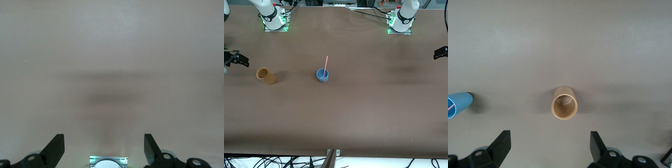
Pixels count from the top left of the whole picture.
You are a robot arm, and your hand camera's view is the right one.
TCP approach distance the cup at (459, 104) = 11.5 inches.
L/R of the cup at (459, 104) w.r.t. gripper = Left.
